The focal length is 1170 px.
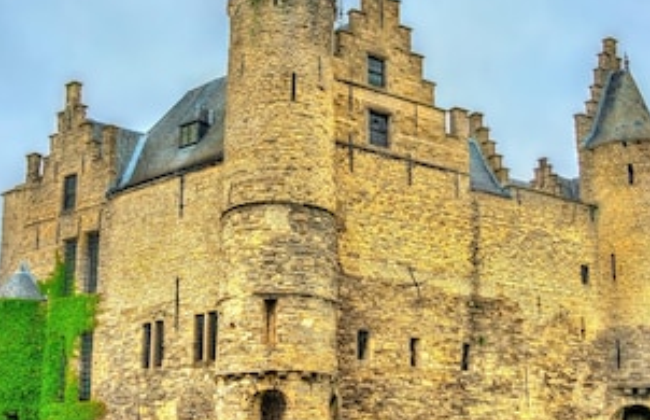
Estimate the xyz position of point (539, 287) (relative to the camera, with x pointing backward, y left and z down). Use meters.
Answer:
(-40.92, -7.47, 2.70)

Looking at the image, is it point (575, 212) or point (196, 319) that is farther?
point (575, 212)

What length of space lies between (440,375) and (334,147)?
7978 millimetres

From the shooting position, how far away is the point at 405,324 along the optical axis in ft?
119

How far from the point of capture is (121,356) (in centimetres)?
3872

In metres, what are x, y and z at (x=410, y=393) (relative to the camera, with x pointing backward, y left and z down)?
(-36.02, -2.60, 5.58)

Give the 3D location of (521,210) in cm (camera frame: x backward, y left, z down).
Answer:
(-4103, -691, 0)

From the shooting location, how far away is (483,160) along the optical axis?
44.1m

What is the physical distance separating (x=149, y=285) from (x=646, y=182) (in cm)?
1836

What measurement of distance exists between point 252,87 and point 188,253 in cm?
605

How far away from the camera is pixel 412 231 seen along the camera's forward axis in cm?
3731

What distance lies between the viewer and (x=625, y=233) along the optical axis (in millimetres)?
42577

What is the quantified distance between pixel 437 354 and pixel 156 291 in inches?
362

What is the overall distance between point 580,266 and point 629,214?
8.70 feet

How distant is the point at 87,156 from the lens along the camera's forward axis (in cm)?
4262

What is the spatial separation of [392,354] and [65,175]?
1514 centimetres

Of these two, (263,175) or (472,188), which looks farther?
(472,188)

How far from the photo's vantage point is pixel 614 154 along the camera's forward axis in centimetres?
4323

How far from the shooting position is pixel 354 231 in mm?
35771

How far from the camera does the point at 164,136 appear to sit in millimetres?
41702

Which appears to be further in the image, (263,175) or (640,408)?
(640,408)
